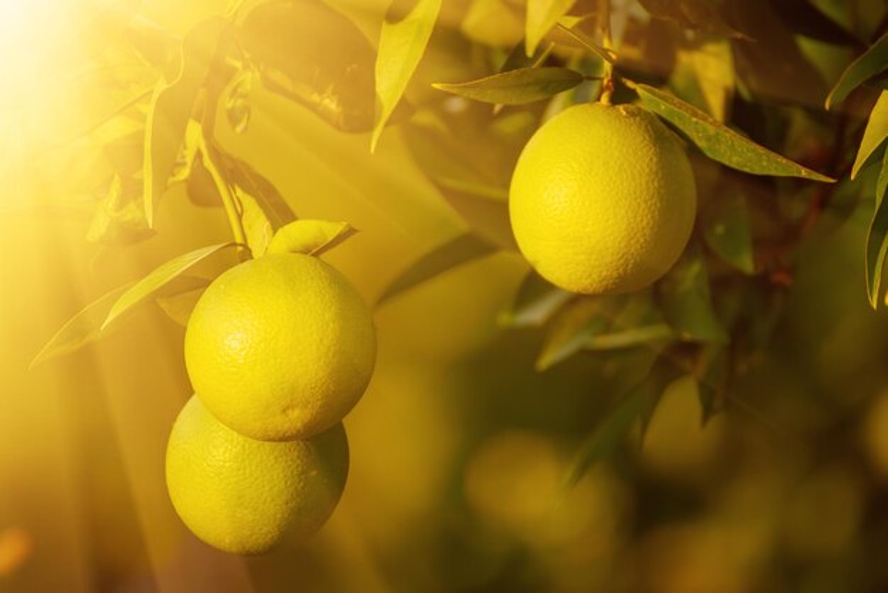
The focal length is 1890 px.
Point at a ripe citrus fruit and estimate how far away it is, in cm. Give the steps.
Position in the image: (603, 199)
Endpoints: (578, 291), (629, 105)
Size in the image = √((629 - 578)² + (291 - 105)²) = 193 px
Real size ≈ 7.3 cm
Depth = focal length × real size / size in the image = 1890 × 7.3 / 193 = 71.5 cm
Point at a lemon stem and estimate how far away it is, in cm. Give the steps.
Position in the image: (226, 197)
Endpoints: (200, 135), (246, 257)
Size in the image = √((246 - 200)² + (257 - 135)²) = 130 px
Real size ≈ 5.2 cm
Depth = focal length × real size / size in the image = 1890 × 5.2 / 130 = 75.6 cm
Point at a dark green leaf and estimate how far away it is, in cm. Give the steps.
Position in the image: (178, 107)
Endpoints: (148, 222), (214, 17)
Size in the image = √((214 - 148)² + (222 - 17)²) = 215 px
Real size ≈ 8.3 cm
Depth = focal length × real size / size in the image = 1890 × 8.3 / 215 = 73.0 cm
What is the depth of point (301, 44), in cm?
82.6
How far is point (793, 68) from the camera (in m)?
0.93
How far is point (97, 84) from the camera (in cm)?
78.3
